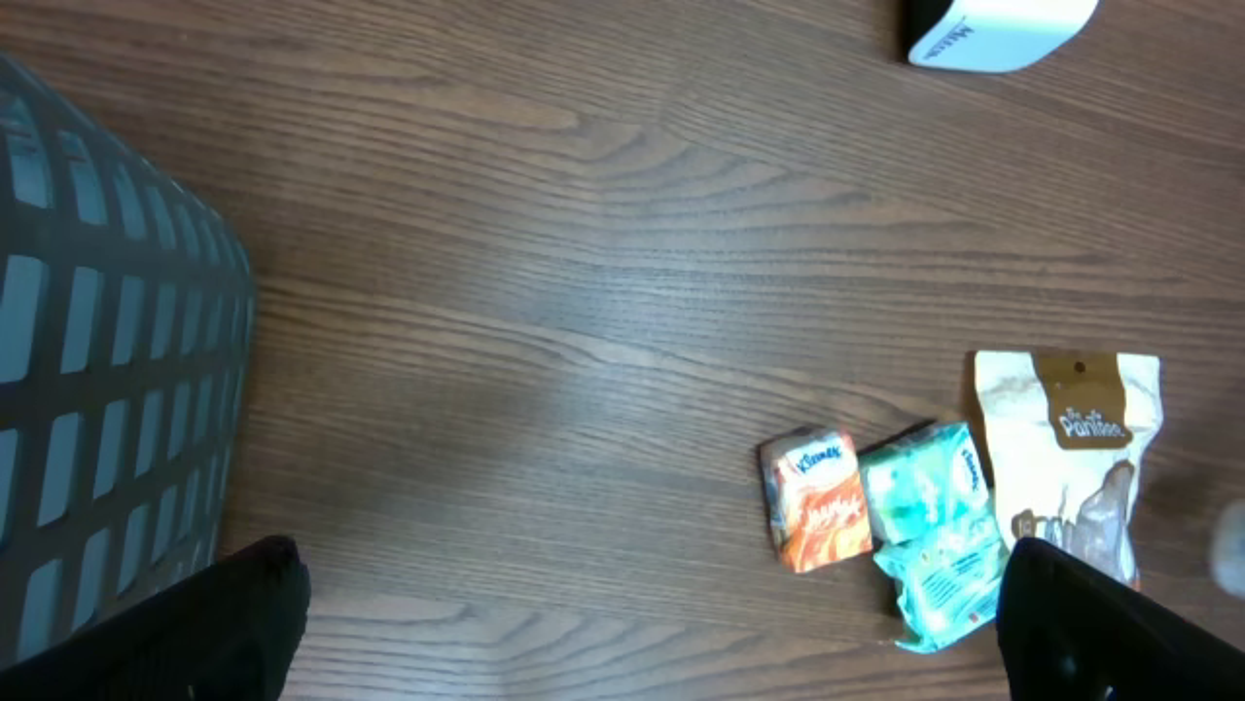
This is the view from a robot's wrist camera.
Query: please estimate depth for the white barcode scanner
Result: 366 millimeters
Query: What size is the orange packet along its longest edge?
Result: 78 millimeters
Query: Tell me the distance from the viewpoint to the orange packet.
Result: 362 millimeters
